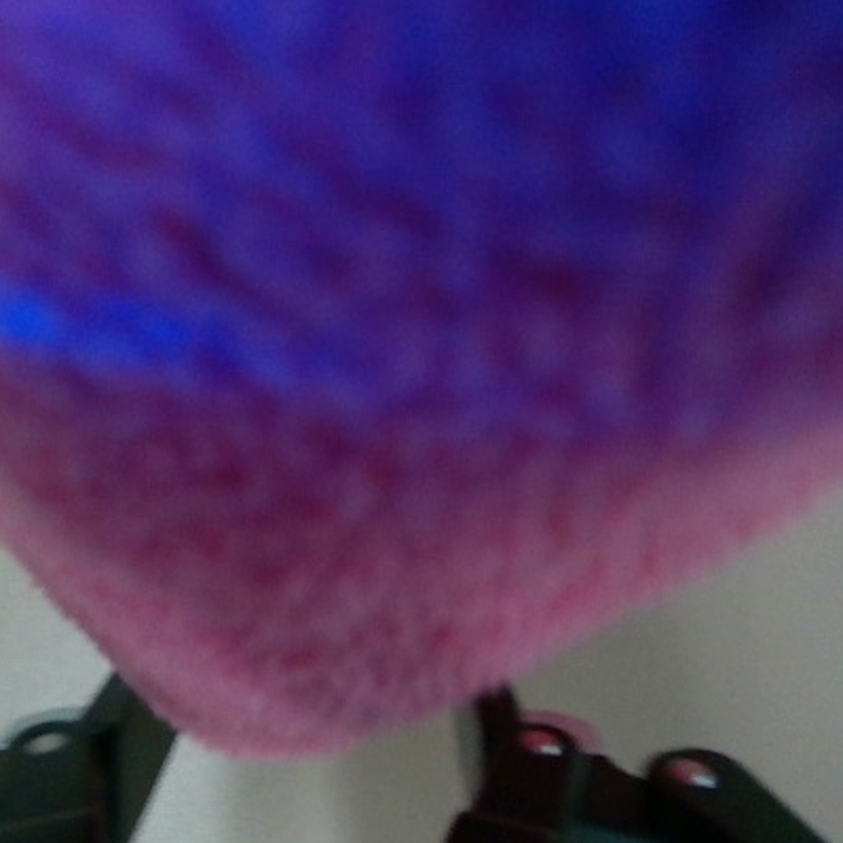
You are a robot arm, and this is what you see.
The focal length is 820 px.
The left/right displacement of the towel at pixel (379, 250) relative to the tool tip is 0.5 inches right.
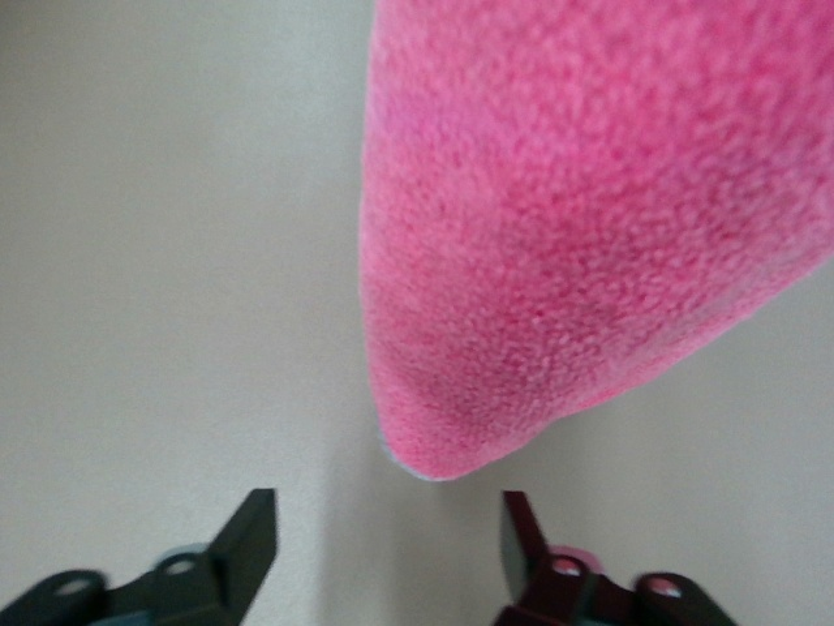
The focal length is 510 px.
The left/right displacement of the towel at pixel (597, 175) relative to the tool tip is 1.6 inches right.
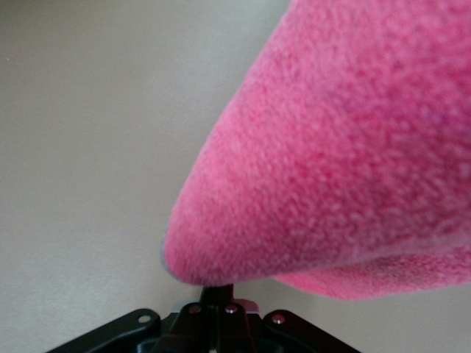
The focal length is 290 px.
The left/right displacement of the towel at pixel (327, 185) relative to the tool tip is 1.4 inches right.
